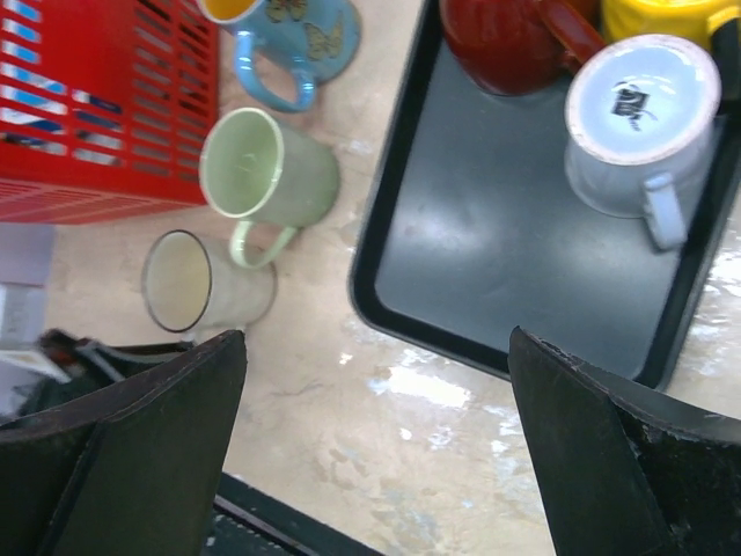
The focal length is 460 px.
[request] If you swept your eyes down from the top edge of the picture, which of the handle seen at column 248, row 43 or the green mug seen at column 263, row 173 would you come to first?
[A] the green mug
[B] the handle
[reply] [B]
[request] True or false: from the camera, it is false that the white ceramic mug seen at column 644, row 99 is right of the handle?
[A] false
[B] true
[reply] [A]
[request] If every pixel's x is replaced by image width minus x, does the green mug seen at column 263, row 173 then sit to the right or left of the white ceramic mug seen at column 644, row 99?
[A] left
[B] right
[reply] [B]
[request] To move the handle toward the frame edge it is already nearest, should the wrist yaw right or left?
[A] right
[B] left
[reply] [A]
